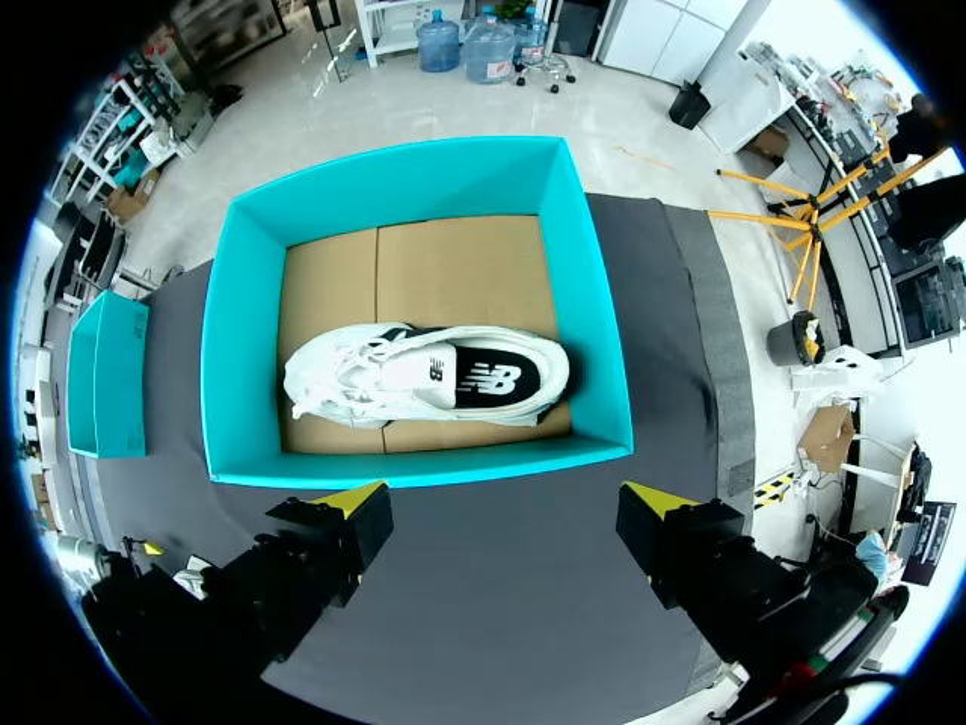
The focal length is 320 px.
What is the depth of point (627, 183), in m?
1.293
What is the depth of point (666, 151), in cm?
137.4
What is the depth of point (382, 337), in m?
0.268
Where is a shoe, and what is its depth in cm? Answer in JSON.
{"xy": [359, 376], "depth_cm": 25.5}
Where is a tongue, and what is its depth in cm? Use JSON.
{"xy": [424, 370], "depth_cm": 25.5}
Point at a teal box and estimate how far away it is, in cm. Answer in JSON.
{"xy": [461, 177], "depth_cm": 29.1}
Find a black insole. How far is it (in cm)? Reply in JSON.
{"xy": [494, 378], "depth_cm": 30.2}
